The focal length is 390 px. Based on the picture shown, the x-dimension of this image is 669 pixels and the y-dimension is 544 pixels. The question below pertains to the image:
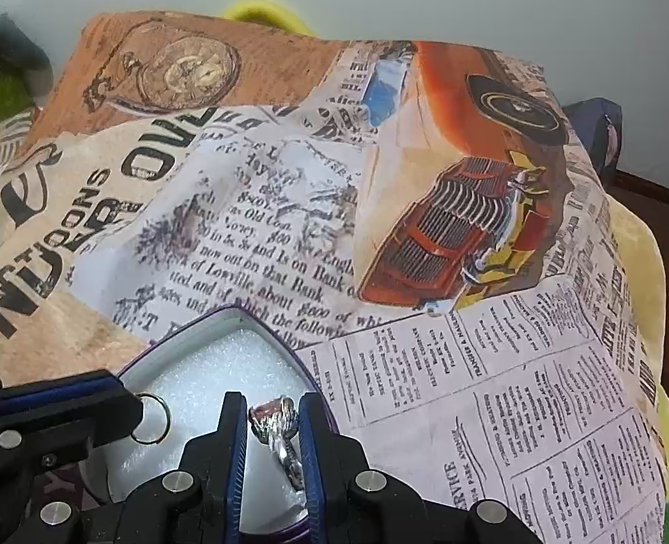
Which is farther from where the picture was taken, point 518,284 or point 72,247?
point 518,284

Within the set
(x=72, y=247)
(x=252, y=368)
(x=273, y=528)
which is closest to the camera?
(x=273, y=528)

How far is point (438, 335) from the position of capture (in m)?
0.19

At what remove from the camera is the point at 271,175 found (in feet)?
0.80

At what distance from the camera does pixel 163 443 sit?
12.9cm

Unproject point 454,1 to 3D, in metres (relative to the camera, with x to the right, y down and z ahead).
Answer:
(0.404, -0.824, 0.963)

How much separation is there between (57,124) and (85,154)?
0.757 feet

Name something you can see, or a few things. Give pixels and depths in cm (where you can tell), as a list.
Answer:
- newspaper-print blanket (471,385): 16.7 cm
- pink stone (276,420): 12.9 cm
- gold ring (151,420)

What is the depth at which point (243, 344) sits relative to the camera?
15.9 centimetres

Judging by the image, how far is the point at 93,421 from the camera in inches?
3.71

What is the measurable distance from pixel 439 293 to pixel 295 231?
8.6 cm

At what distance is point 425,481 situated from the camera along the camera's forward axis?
13.8 cm

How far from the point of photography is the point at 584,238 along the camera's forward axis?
0.26 meters

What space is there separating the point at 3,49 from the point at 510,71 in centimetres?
160.8

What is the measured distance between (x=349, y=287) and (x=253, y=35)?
0.53 meters

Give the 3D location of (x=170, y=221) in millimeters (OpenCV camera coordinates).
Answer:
(-90, -30, 206)

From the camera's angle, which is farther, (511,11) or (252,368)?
(511,11)

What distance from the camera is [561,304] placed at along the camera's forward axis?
203 mm
